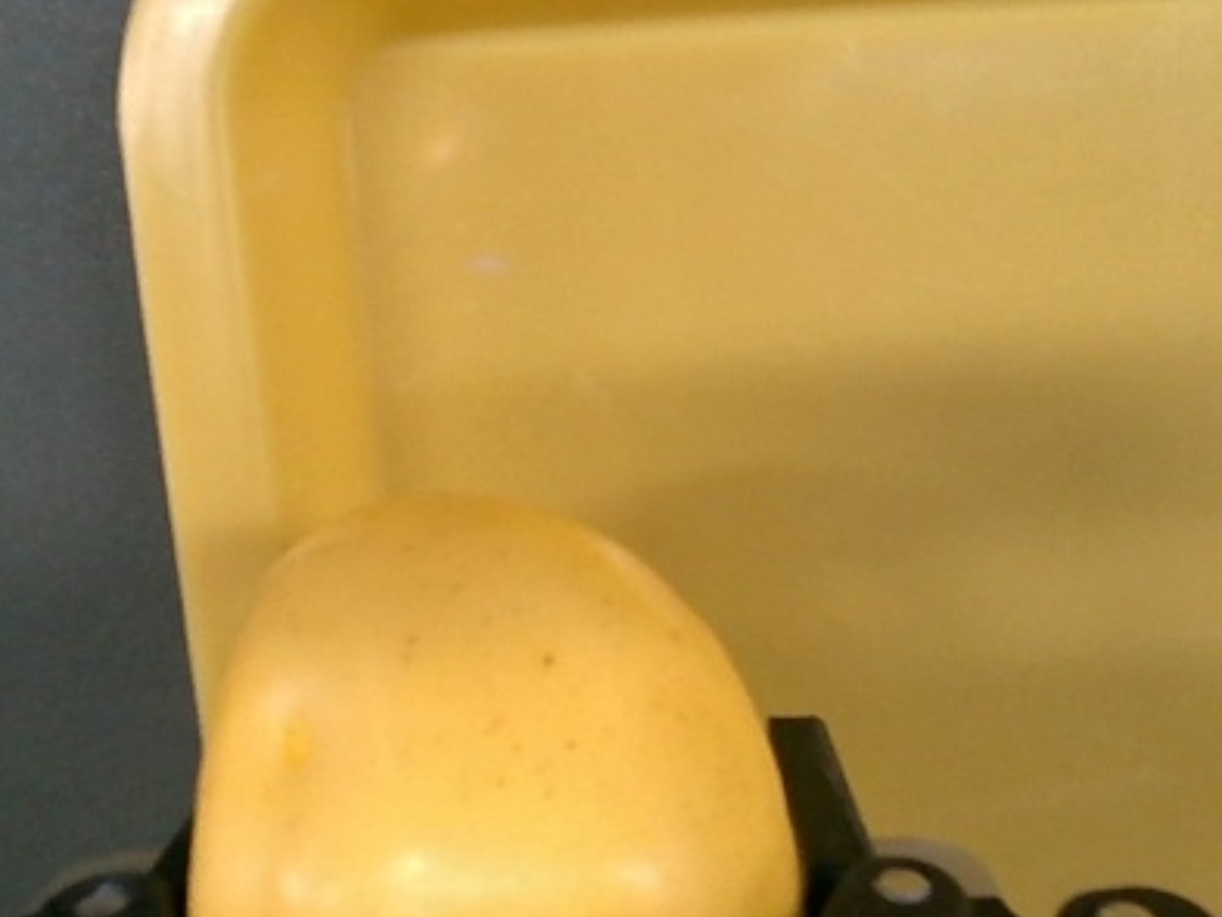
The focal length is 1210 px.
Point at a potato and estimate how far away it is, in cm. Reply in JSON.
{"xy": [495, 865], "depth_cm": 10.2}
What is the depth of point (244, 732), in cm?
11.5
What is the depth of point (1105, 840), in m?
0.21
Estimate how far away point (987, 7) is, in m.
0.18
